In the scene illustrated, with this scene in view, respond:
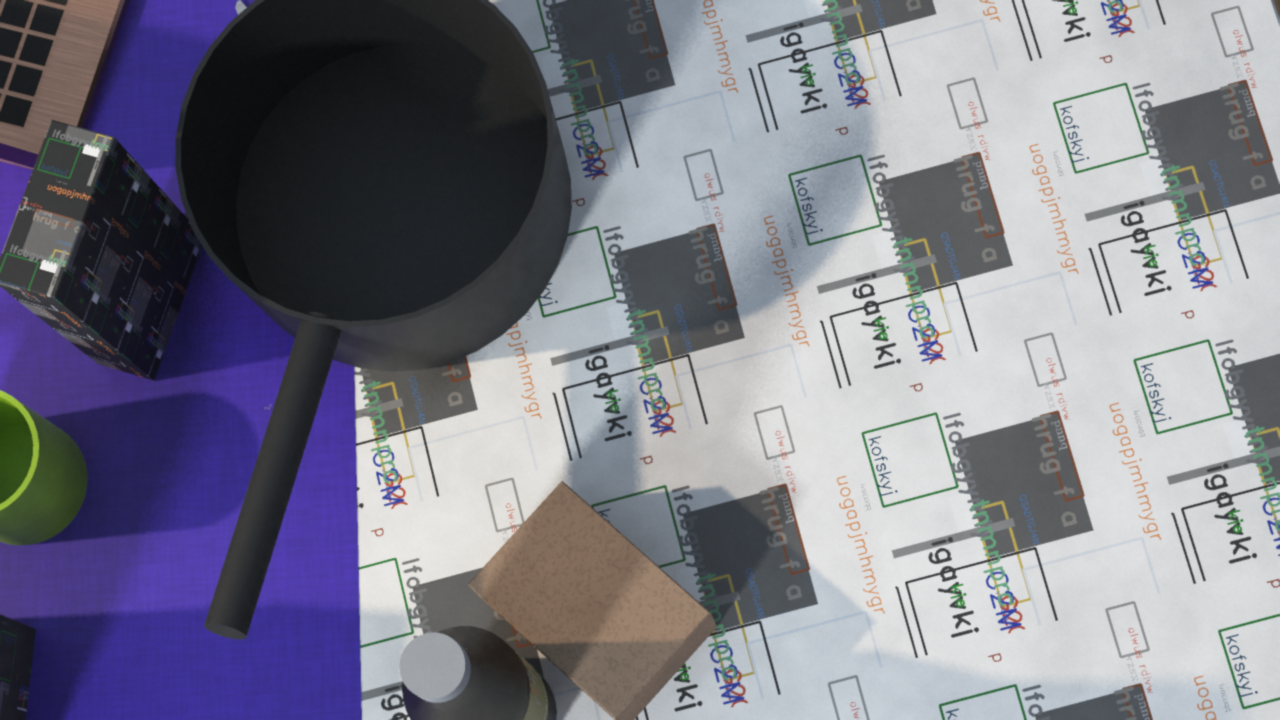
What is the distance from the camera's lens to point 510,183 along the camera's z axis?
145.6cm

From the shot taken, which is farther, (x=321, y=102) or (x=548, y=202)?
(x=321, y=102)

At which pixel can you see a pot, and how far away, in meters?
[366,205], 1.460 meters

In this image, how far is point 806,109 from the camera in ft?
4.78

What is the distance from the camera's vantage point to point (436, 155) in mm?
1463

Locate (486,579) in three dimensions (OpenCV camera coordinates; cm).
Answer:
(-8.0, 11.4, 134.9)

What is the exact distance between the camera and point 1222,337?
55.38 inches

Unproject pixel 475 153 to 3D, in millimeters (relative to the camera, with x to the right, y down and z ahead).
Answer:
(-93, -117, 1462)

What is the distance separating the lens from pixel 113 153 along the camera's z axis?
50.94 inches

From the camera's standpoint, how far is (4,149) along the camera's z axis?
1.38 metres

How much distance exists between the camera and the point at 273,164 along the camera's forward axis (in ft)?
4.82

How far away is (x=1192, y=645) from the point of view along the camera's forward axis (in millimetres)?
1370

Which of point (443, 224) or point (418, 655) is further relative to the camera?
point (443, 224)

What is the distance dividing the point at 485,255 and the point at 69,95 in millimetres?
260

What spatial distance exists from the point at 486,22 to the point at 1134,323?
0.39 meters

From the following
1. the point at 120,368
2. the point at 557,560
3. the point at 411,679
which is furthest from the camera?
the point at 120,368

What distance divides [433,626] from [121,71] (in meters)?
0.37

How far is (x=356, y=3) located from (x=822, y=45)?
26.3cm
